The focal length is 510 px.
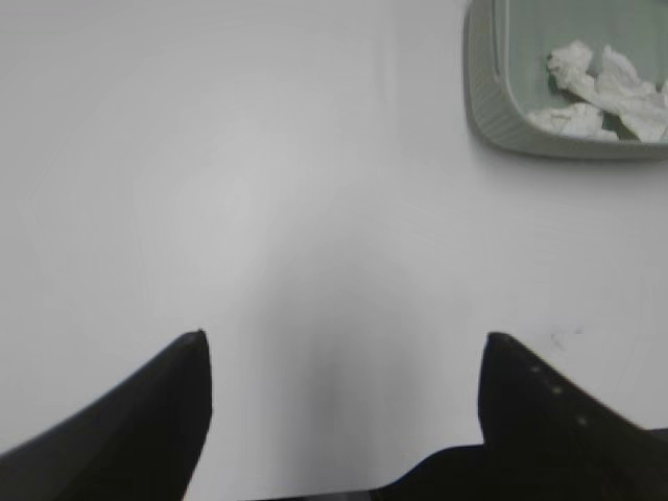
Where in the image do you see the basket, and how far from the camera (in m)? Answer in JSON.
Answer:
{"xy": [482, 94], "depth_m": 0.355}

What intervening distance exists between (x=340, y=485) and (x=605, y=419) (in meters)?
0.32

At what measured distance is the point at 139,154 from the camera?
14.59 inches

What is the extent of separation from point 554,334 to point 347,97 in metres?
0.23

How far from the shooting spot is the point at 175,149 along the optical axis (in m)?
0.37

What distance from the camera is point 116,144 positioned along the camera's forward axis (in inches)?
14.58

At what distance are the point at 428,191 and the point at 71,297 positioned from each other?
265 millimetres

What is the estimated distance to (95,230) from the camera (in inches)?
14.41

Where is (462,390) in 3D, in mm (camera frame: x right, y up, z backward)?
(90, -111, -370)

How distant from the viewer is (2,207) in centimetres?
36.4

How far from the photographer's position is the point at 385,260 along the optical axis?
14.71 inches

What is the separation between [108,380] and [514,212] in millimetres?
314

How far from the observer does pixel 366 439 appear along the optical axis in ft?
1.20

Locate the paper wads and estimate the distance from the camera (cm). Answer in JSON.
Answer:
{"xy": [605, 90], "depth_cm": 37.5}

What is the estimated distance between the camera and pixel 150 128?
372mm

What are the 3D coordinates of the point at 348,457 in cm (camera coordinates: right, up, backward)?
(0.8, -15.7, -36.5)
